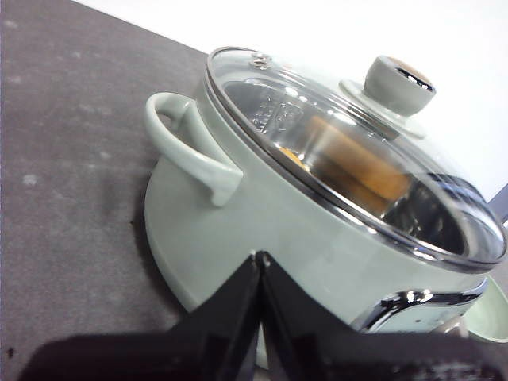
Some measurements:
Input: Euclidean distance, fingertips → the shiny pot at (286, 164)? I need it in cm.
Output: around 5.7 cm
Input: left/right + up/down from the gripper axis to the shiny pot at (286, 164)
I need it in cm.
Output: 1.3 cm right / 2.3 cm up
